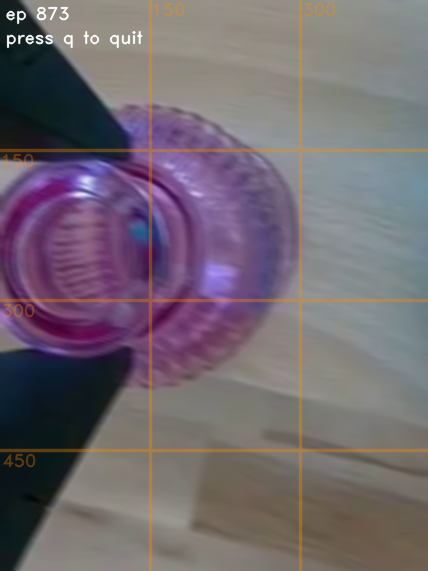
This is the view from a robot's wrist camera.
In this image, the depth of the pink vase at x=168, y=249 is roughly ten centimetres.
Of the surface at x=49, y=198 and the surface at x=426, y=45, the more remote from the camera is the surface at x=426, y=45.
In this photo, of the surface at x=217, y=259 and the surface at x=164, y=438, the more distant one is the surface at x=164, y=438.
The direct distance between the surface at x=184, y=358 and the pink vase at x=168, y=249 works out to three centimetres.
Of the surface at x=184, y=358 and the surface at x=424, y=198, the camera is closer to the surface at x=184, y=358.
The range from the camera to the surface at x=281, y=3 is twenty-one centimetres.
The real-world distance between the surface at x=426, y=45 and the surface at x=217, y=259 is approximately fourteen centimetres.
